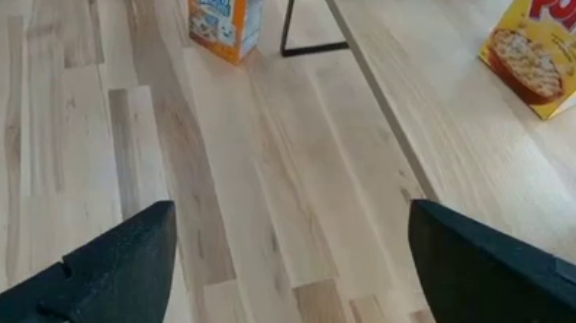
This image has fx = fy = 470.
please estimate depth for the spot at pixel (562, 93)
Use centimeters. It's 32.9 centimeters away.
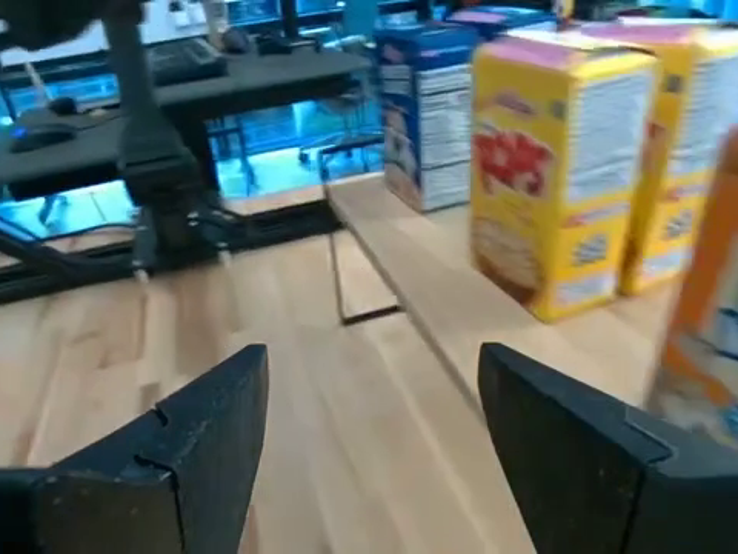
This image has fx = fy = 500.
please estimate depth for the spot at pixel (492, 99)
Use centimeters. It's 24.5 centimeters away.
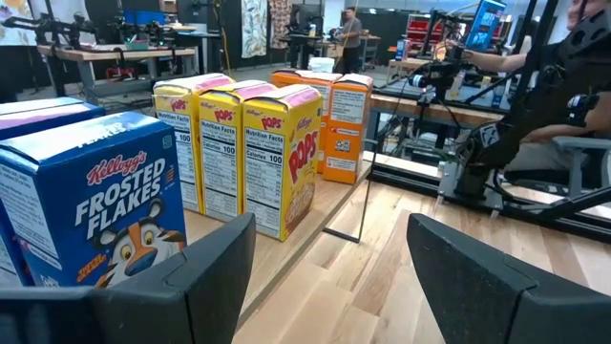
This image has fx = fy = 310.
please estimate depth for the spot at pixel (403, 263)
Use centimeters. It's 48.6 centimeters away.
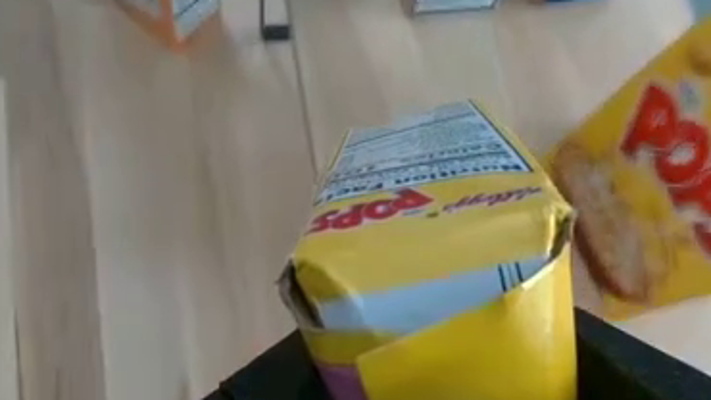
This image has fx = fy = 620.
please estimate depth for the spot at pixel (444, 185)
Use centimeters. It's 8.9 centimeters away.
